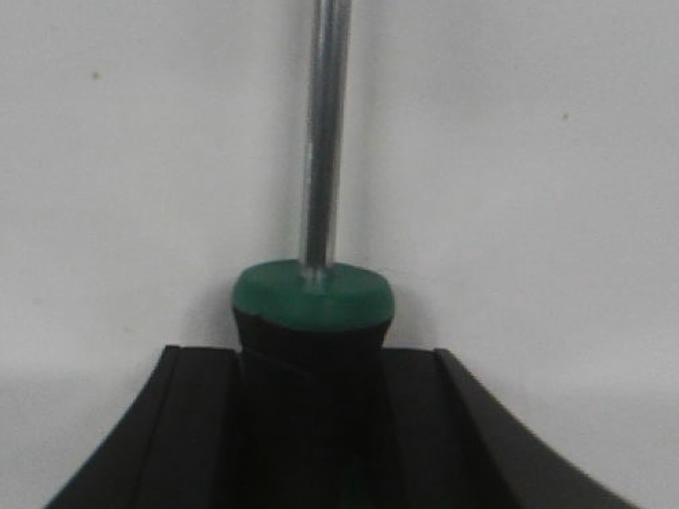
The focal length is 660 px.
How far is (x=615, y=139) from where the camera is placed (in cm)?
12.8

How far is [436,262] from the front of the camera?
5.21 inches

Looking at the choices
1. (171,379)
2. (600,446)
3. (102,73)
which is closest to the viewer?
(171,379)

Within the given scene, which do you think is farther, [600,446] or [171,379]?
[600,446]

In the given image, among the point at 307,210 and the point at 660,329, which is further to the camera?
the point at 660,329

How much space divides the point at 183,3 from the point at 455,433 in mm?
87

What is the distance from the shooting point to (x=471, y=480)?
0.08 metres

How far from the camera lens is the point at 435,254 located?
0.13 meters

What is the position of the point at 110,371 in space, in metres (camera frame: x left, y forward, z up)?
(0.047, 0.136, -0.024)

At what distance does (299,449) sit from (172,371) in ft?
0.07

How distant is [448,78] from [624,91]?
0.03 m

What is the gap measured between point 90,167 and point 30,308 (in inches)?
1.24

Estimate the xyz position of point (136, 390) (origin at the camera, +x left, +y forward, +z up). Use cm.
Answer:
(4.2, 13.6, -2.8)

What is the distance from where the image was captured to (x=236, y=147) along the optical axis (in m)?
0.13

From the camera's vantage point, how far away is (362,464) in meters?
0.10

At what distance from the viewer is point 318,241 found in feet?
0.38

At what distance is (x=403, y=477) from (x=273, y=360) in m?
0.03

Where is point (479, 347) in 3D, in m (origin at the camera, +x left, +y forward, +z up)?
(-0.028, 0.137, -0.019)

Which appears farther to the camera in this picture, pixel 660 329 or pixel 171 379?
pixel 660 329

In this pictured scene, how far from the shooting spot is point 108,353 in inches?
5.31

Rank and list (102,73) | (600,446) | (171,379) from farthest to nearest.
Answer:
(600,446), (102,73), (171,379)

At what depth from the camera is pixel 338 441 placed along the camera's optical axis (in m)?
0.10

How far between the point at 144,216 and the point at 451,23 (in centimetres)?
6.9
